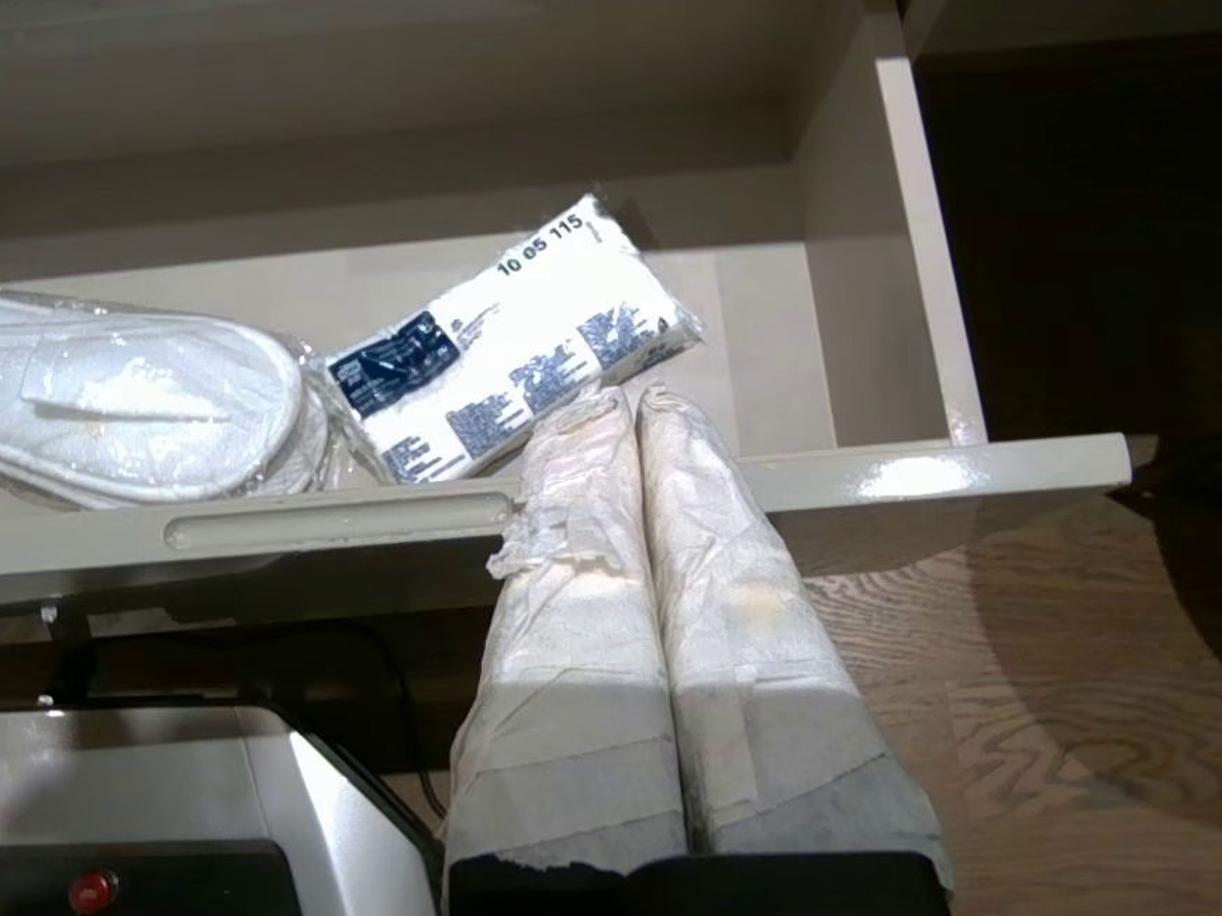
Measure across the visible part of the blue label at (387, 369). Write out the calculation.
True span: about 6.4 cm
Opposite edges: (344, 394), (447, 336)
Apparent span = sqrt((447 - 344)^2 + (394 - 336)^2) = 118 px
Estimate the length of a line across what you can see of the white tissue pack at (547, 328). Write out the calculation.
True span: about 18.2 cm
Opposite edges: (368, 441), (647, 266)
Apparent span = sqrt((647 - 368)^2 + (441 - 266)^2) = 329 px
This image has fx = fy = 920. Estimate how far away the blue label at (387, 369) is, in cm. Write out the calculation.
Depth = focal length * true span / apparent span = 920 * 6.4 / 118 = 49.9 cm
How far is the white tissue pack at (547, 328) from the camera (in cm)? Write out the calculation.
Depth = focal length * true span / apparent span = 920 * 18.2 / 329 = 50.9 cm
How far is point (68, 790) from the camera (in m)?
0.623
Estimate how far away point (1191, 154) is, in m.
1.022
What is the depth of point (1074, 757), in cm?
87.7
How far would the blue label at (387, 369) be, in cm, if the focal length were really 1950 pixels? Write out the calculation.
Depth = focal length * true span / apparent span = 1950 * 6.4 / 118 = 105.8 cm
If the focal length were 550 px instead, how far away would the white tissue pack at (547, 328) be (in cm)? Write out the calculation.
Depth = focal length * true span / apparent span = 550 * 18.2 / 329 = 30.4 cm
